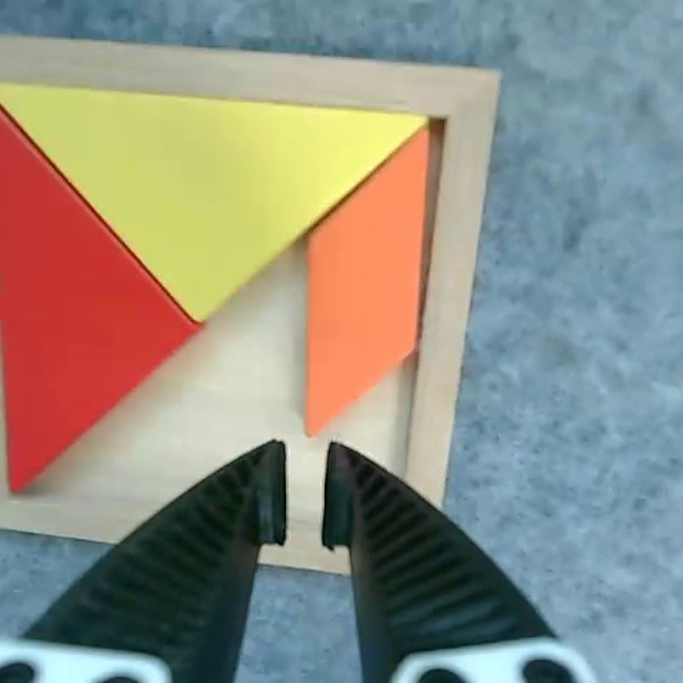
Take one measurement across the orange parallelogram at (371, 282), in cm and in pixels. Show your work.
Real span ≈ 2.6 cm
Edge pixels: (307, 279), (422, 285)
Span in pixels = √((422 − 307)² + (285 − 279)²) = 115 px
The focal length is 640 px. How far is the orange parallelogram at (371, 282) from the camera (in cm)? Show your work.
Distance from the camera = focal length × real span ÷ span in pixels = 640 × 2.6 ÷ 115 = 14.5 cm
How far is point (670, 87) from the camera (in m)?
0.136
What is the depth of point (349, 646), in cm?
17.7
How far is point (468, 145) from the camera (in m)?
0.137
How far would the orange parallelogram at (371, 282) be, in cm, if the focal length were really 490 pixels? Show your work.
Distance from the camera = focal length × real span ÷ span in pixels = 490 × 2.6 ÷ 115 = 11.1 cm
